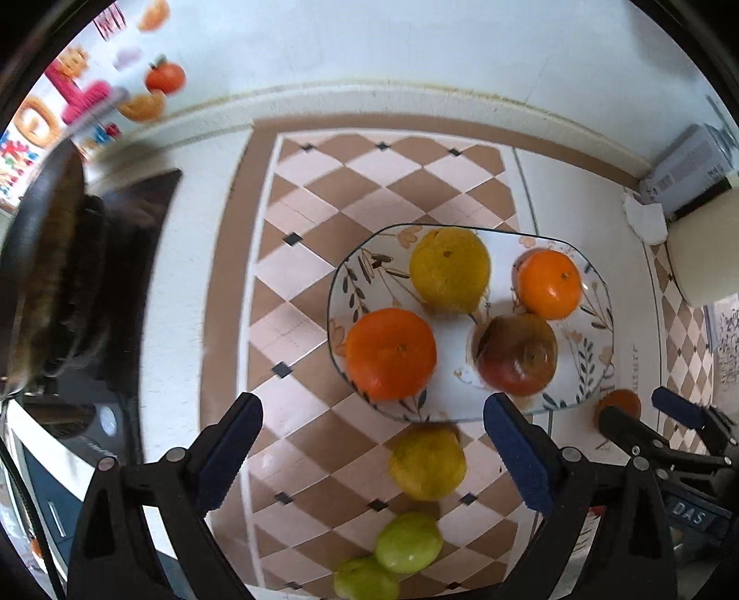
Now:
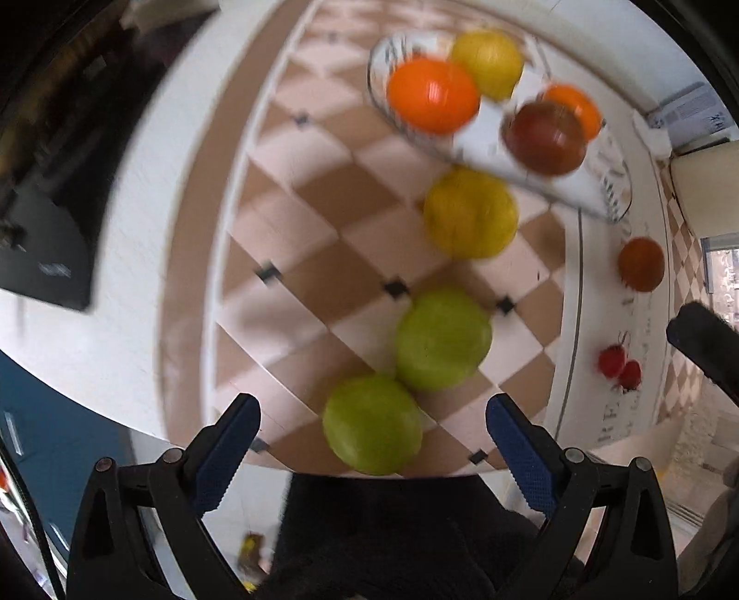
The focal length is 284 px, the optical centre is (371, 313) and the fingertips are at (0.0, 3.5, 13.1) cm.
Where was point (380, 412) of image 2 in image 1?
[371, 582]
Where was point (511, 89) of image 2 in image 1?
[478, 297]
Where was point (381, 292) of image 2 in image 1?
[367, 508]
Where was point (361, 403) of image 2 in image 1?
[358, 578]
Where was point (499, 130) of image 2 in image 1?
[467, 348]
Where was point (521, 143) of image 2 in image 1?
[488, 375]
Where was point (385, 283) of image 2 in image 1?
[369, 503]
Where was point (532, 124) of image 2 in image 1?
[498, 364]
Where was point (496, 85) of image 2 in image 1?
[461, 297]
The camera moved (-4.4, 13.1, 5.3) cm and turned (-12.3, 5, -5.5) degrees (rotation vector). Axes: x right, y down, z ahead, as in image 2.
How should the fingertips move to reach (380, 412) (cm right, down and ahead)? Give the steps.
Match in image 1: (371, 582)
Lens distortion: too large to triangulate
Estimated depth ≈ 13.6 cm
Right of the camera ≈ 0.4 cm
Down from the camera ≈ 4.9 cm
Offset = (right, down, depth) - fingertips = (0.4, 4.9, 13.6) - (0.0, 3.5, 13.1) = (0.4, 1.4, 0.5) cm
Between the fingers? maybe
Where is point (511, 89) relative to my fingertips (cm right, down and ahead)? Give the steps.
Match in image 1: (478, 297)
Lens distortion: too large to triangulate
Estimated depth ≈ 14.8 cm
Right of the camera ≈ 10.8 cm
Down from the camera ≈ -17.5 cm
Offset = (right, down, depth) - fingertips = (10.8, -17.5, 14.8) - (0.0, 3.5, 13.1) = (10.8, -21.0, 1.7) cm
Between the fingers? no
